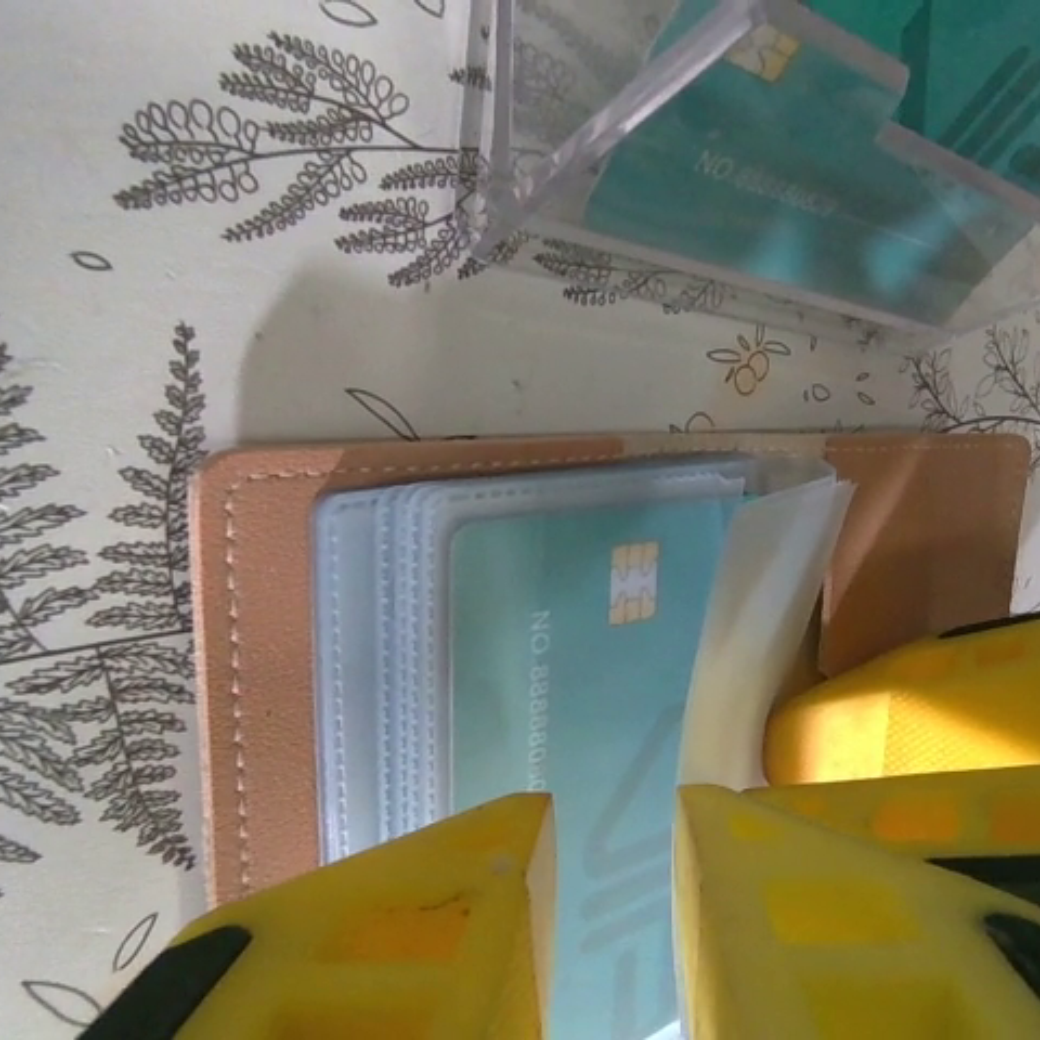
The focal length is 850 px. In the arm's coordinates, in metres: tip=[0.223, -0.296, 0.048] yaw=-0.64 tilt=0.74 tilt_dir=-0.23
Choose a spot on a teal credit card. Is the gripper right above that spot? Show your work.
Teal credit card: pixel (573, 651)
Where the gripper would land: (517, 767)
Gap right in the picture ~ 0.009 m
Gap up in the picture ~ 0.014 m
Picture right, in the arm's axes = (cos(yaw), sin(yaw)) = (cos(-0.64), sin(-0.64)) = (0.802, -0.597)
Picture up, in the arm's axes = (-sin(yaw), cos(yaw)) = (0.597, 0.802)
Move = gap right * picture right + gap up * picture up = 0.009 * (0.802, -0.597) + 0.014 * (0.597, 0.802) = (0.016, 0.006) m
Goal = tip + move = (0.223, -0.296) + (0.016, 0.006) = (0.239, -0.290) m
Length of the move = sqrt(0.016**2 + 0.006**2) = 0.017 m
Lined up (within 0.02 m)? 0.017 < 0.02, so yes
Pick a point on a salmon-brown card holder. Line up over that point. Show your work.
Salmon-brown card holder: pixel (258, 651)
Where the gripper would land: (517, 767)
Gap right in the picture ~ -0.028 m
Gap up in the picture ~ 0.020 m
Picture right, in the arm's axes = (cos(yaw), sin(yaw)) = (cos(-0.64), sin(-0.64)) = (0.802, -0.597)
Picture up, in the arm's axes = (-sin(yaw), cos(yaw)) = (0.597, 0.802)
Move = gap right * picture right + gap up * picture up = -0.028 * (0.802, -0.597) + 0.020 * (0.597, 0.802) = (-0.011, 0.033) m
Goal = tip + move = (0.223, -0.296) + (-0.011, 0.033) = (0.212, -0.263) m
Length of the move = sqrt((-0.011)**2 + 0.033**2) = 0.035 m
Lined up before moving (within 0.02 m)? 0.035 >= 0.02, so no
